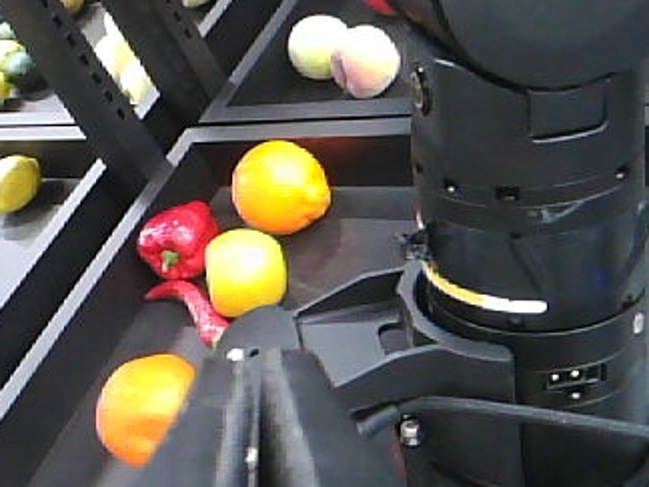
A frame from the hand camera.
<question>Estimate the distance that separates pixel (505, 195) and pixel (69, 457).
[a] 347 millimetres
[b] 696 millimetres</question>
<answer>[b]</answer>
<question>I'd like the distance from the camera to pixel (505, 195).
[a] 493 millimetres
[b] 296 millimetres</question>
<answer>[b]</answer>
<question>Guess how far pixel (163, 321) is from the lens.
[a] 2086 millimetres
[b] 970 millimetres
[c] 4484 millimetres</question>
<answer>[b]</answer>
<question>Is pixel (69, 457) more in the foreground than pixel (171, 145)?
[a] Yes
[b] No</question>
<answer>[a]</answer>
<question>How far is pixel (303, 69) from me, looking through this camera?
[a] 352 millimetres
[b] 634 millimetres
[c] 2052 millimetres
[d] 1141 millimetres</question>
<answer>[d]</answer>
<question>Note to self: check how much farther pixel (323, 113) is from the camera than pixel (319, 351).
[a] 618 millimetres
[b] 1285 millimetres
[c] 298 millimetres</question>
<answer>[a]</answer>
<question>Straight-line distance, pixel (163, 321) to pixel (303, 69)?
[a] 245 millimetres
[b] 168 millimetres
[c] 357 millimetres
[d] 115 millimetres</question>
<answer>[c]</answer>
